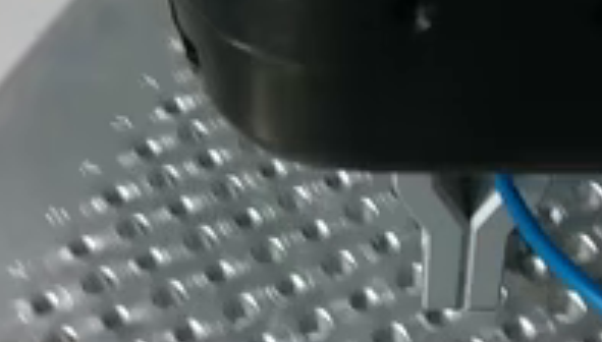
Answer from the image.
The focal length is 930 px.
Q1. Has the surface at x=38, y=120 got more than 700 millimeters of space between it and the camera? Write 1 for yes and 0 for no.
A1. 0

Q2. Check: the surface at x=239, y=193 nearer than 500 millimeters to camera? Write 1 for yes and 0 for no.
A2. 1

Q3. depth of the surface at x=166, y=254
A3. The camera is 254 millimeters from the surface at x=166, y=254.

Q4. Going by depth from the camera, is the surface at x=111, y=279 the nearer one relative to the surface at x=90, y=62? Write 1 for yes and 0 for no.
A4. 1

